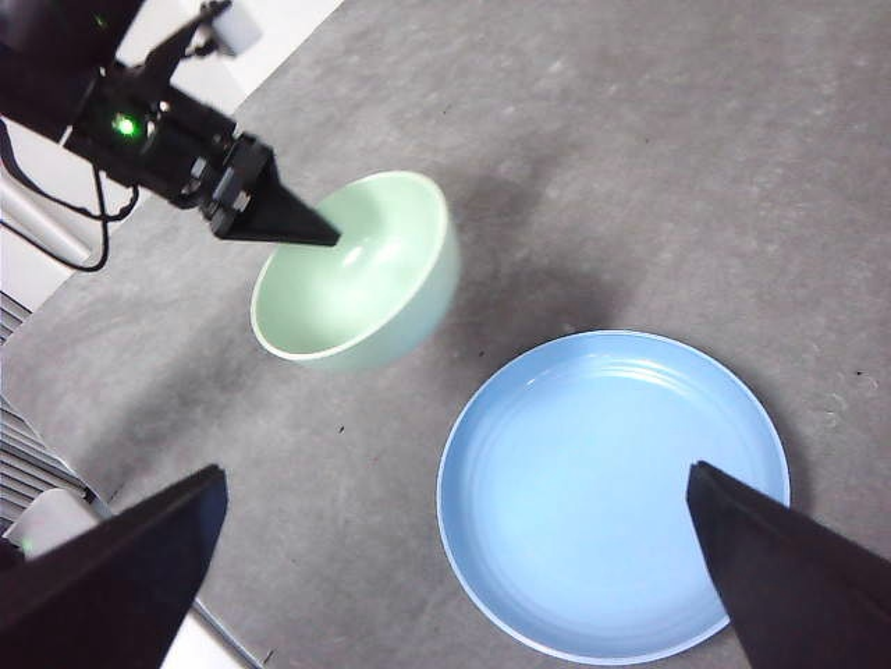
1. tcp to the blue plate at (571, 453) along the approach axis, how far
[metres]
0.236m more.
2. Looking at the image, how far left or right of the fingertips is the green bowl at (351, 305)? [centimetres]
Just about 7.3cm left.
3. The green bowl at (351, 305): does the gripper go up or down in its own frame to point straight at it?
Move down.
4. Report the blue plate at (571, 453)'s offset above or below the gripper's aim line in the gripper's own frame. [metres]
You'd move 0.142m down.
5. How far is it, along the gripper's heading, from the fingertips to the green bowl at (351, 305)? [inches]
The green bowl at (351, 305) is 12.0in ahead.
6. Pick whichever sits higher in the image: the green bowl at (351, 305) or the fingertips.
The green bowl at (351, 305) is higher in the image.
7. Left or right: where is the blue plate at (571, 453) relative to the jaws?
Going by the photo, right.
